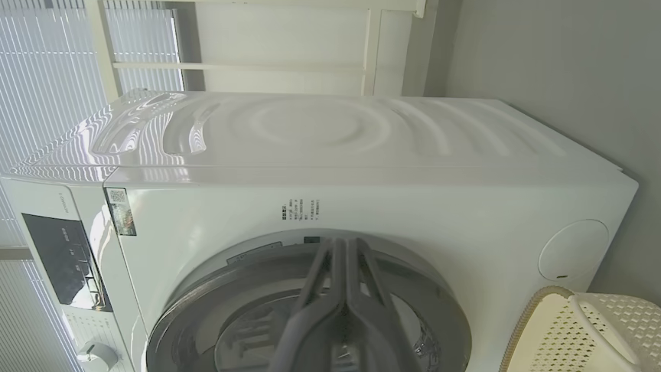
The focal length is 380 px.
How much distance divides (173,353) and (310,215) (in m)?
0.284

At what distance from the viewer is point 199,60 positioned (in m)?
1.416

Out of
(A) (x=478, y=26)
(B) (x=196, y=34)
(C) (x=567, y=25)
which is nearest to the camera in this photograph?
(C) (x=567, y=25)

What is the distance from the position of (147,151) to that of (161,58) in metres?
1.082

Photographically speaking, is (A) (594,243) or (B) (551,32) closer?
(A) (594,243)

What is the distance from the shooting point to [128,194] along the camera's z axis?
447mm

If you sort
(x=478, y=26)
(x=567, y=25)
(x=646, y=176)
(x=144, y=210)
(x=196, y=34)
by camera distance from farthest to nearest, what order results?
1. (x=196, y=34)
2. (x=478, y=26)
3. (x=567, y=25)
4. (x=646, y=176)
5. (x=144, y=210)

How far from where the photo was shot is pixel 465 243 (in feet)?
1.719

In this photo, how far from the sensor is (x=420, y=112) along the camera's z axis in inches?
30.62

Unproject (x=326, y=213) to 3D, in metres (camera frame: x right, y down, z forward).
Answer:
(-0.008, 0.036, 0.485)

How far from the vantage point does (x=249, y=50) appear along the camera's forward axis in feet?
4.571

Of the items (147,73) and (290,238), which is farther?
(147,73)

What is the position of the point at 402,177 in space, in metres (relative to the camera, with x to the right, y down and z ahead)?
(0.092, -0.010, 0.493)

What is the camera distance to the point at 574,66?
68.5 cm

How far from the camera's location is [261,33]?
137.0 cm

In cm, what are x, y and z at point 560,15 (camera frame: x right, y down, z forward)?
(43.7, -32.5, 72.9)

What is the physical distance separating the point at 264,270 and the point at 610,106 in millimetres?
597

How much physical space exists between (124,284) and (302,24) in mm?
1121

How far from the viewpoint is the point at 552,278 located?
57.0 cm

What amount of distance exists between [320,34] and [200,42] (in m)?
0.431

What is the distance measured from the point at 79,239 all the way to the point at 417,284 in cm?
44.4

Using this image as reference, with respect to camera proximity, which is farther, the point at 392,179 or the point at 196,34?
the point at 196,34

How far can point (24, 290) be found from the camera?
1802 mm
